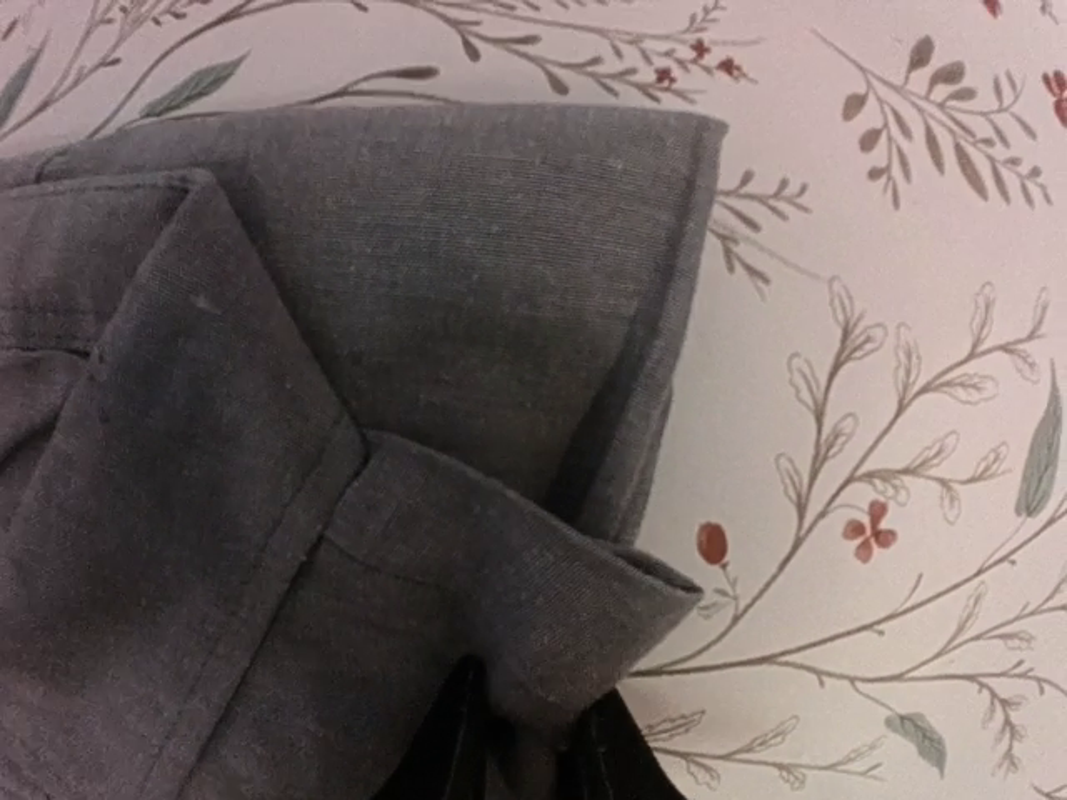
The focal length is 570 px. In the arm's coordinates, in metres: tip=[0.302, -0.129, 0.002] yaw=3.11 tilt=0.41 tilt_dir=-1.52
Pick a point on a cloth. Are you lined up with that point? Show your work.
Cloth: at (335, 409)
Going straight down, the gripper lands at: (530, 668)
Gap right in the picture ≈ -0.034 m
Gap up in the picture ≈ 0.049 m
Picture right, in the arm's axes = (cos(yaw), sin(yaw)) = (cos(3.11), sin(3.11)) = (-1.000, 0.032)
Picture up, in the arm's axes = (-sin(yaw), cos(yaw)) = (-0.032, -1.000)
Move = gap right × picture right + gap up × picture up = -0.034 × (-1.000, 0.032) + 0.049 × (-0.032, -1.000) = (0.032, -0.050) m
Target = tip + move = (0.302, -0.129) + (0.032, -0.050) = (0.334, -0.179) m
Distance to move = √(0.032² + (-0.050)²) = 0.059 m
Lined up (within 0.02 m)? 0.059 ≥ 0.02, so no
